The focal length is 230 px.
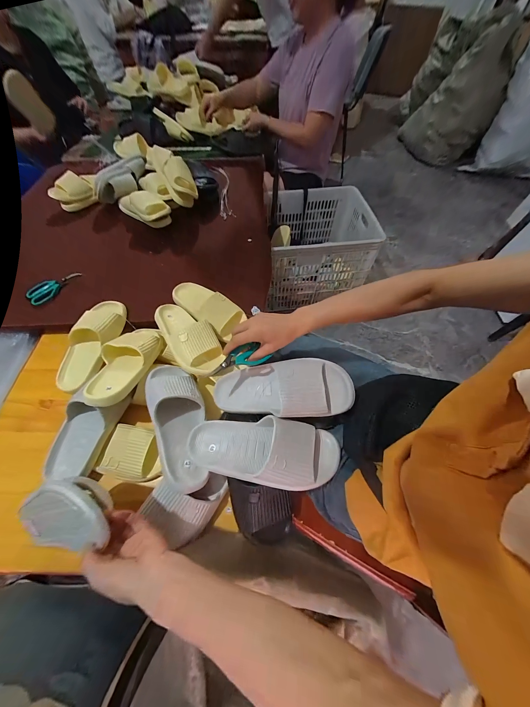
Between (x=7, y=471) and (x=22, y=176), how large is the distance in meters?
2.01

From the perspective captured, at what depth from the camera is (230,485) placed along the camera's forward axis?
1.543ft

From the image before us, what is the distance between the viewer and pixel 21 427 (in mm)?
546

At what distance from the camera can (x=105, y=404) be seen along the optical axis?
0.45 meters

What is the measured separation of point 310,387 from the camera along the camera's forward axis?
419 millimetres

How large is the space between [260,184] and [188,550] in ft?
4.77

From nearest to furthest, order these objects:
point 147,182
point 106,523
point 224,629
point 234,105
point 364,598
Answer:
point 224,629 → point 106,523 → point 364,598 → point 147,182 → point 234,105

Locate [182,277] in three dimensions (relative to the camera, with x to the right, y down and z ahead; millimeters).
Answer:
(-385, -353, 1072)

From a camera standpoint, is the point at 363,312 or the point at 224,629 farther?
the point at 363,312

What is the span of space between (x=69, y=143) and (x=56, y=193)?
1.08 m

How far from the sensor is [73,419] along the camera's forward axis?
50.6cm

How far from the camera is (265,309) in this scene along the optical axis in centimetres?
133.4

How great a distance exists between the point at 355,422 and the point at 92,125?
2301 millimetres

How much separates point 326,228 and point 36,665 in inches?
69.22

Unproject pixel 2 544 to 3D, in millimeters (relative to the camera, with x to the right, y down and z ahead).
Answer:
(-504, 367, 442)

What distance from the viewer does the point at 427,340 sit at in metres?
1.21

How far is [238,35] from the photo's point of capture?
173.2 cm

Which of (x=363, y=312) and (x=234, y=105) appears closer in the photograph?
(x=363, y=312)

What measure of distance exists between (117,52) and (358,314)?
274.2 cm

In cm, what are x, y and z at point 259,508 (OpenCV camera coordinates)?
(-1.0, 28.6, 42.5)

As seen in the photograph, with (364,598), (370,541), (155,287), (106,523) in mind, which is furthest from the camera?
(155,287)

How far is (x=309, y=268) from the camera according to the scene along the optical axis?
44.32 inches

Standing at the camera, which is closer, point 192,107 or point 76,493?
point 76,493
